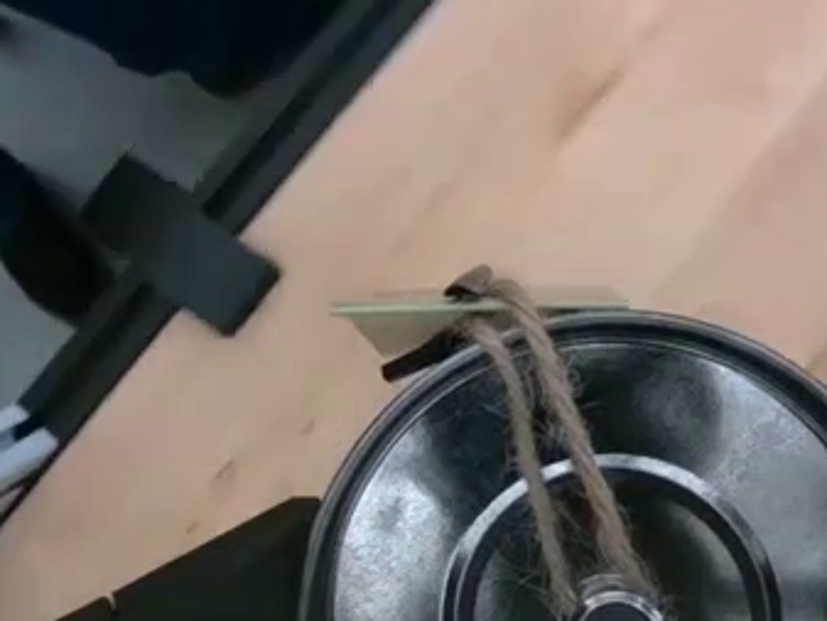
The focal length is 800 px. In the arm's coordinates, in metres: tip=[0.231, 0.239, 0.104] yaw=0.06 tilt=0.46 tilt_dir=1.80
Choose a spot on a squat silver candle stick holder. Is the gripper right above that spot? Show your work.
Squat silver candle stick holder: at (619, 597)
Where the gripper would land: (600, 530)
Offset right in the image ~ 0.002 m
Offset up in the image ~ -0.006 m
Image right, in the arm's axes = (cos(yaw), sin(yaw)) = (cos(0.06), sin(0.06)) = (0.998, 0.060)
Image up, in the arm's axes = (-sin(yaw), cos(yaw)) = (-0.060, 0.998)
Move = offset right * image right + offset up * image up = 0.002 * (0.998, 0.060) + (-0.006) * (-0.060, 0.998) = (0.002, -0.006) m
Goal = tip + move = (0.231, 0.239) + (0.002, -0.006) = (0.233, 0.233) m
Length of the move = sqrt(0.002**2 + (-0.006)**2) = 0.006 m
Lined up (within 0.02 m)? 0.006 < 0.02, so yes
